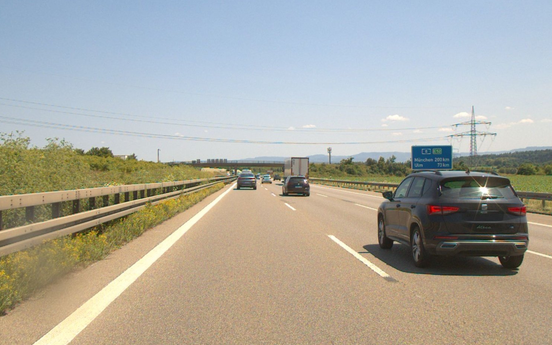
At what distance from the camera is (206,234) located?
15098 millimetres

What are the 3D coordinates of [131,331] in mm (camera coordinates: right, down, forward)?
(-1383, 1448, 5741)

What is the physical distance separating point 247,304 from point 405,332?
2037 mm

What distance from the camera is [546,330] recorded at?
6032 mm

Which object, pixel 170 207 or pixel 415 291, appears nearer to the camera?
pixel 415 291

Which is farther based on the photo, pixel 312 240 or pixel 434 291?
pixel 312 240

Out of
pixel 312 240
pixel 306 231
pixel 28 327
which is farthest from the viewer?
pixel 306 231

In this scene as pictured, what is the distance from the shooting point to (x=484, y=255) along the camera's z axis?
26.9 feet

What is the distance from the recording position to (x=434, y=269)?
9867 millimetres

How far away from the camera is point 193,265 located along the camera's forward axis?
9.93m

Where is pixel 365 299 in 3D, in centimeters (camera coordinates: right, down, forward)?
(110, 150, 747)

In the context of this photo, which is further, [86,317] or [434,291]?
[434,291]

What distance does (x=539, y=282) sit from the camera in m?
8.83

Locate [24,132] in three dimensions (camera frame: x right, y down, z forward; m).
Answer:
(-5.67, -0.85, 13.44)

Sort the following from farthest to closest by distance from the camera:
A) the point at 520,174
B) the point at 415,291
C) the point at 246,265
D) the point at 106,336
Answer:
1. the point at 246,265
2. the point at 520,174
3. the point at 415,291
4. the point at 106,336

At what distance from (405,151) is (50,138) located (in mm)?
42913

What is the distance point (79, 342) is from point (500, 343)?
379 centimetres

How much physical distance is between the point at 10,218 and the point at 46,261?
1.85 meters

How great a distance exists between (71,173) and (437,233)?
7.55 meters

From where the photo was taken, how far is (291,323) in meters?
6.20

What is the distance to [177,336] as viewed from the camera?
222 inches

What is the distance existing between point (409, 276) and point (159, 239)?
6.57 metres

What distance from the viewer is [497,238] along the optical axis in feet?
27.2
